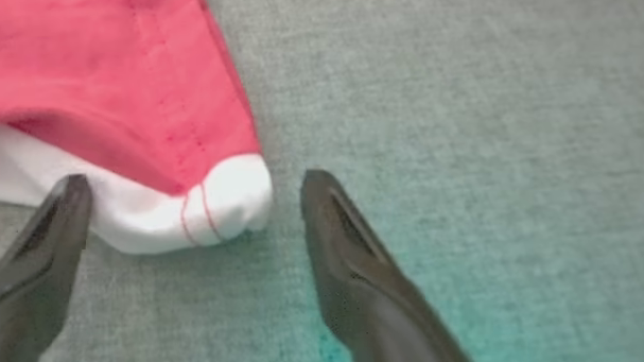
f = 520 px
Q1. how about the surface at (437, 295), is it farther than 50 mm from the camera
Yes or no?
A1. yes

Q2. What's the camera's distance to the surface at (261, 169)? Measure in millimetres.
A2. 104 mm

Q3. distance from camera to the surface at (610, 288)? Measure in millimetres.
A3. 113 mm

Q4. What's the spatial distance between the surface at (437, 295) and the surface at (440, 251)? Measure in millimetres.
A4. 9 mm

Q5. How far off is the surface at (261, 169) from the surface at (610, 288)? Measure in millimetres.
A5. 68 mm

Q6. Let me know the depth of the surface at (309, 98). Measure in millimetres.
A6. 128 mm

